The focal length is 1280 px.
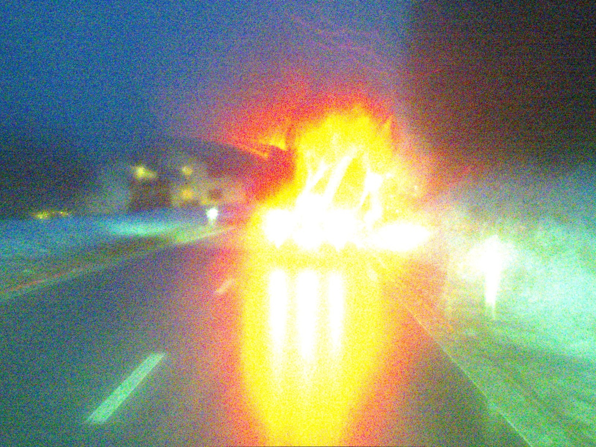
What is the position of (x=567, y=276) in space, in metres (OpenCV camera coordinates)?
(3.80, 0.74, 17.93)

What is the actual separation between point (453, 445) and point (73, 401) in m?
3.10

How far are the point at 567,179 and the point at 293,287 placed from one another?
7.27m

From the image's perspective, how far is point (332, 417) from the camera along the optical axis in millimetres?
8812

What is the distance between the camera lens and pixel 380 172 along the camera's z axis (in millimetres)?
64885

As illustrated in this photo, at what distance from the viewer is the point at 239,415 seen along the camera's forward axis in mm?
8965

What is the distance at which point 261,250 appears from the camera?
2946 centimetres

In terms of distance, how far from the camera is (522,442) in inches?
316

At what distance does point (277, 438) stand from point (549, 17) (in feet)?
87.6

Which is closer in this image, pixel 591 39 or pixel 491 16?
pixel 591 39

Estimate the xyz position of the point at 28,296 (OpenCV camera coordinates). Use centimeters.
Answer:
(-401, 107, 1902)

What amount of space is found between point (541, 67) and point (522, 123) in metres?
2.10

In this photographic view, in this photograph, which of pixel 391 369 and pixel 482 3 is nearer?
pixel 391 369

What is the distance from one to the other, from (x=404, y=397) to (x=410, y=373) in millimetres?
1315

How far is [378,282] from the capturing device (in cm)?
6501

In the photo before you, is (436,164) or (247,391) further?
(436,164)

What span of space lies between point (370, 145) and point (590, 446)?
57558 mm

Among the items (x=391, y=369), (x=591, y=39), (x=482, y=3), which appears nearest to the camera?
(x=391, y=369)

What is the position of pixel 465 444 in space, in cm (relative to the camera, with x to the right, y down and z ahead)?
(104, 136, 790)

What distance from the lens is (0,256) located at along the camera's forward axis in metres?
26.4

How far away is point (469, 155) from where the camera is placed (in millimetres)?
53604

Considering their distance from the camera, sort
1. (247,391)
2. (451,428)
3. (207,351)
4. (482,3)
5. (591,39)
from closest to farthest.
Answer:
(451,428), (247,391), (207,351), (591,39), (482,3)

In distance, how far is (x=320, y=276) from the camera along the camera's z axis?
2943 cm
